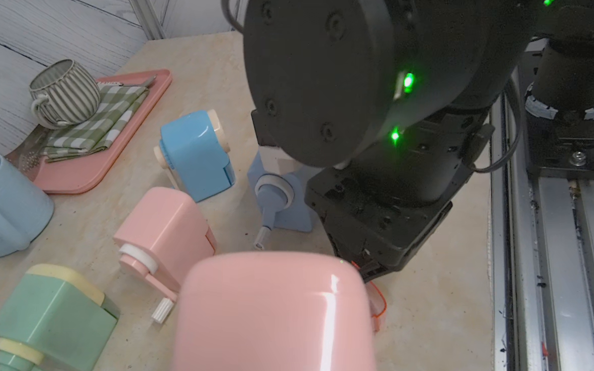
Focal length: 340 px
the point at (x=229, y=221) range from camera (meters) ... 0.36
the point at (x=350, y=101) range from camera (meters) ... 0.10
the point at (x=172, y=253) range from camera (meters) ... 0.28
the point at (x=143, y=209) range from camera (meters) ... 0.28
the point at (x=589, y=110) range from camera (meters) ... 0.36
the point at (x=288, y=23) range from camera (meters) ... 0.10
